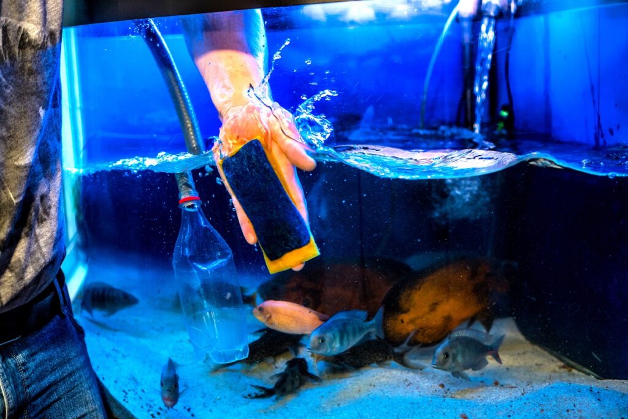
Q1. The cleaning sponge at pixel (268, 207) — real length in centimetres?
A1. I'd say 15.7 centimeters.

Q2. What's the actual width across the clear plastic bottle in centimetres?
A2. Just about 7.9 centimeters.

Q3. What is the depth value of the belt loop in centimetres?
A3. 84.4 centimeters, roughly.

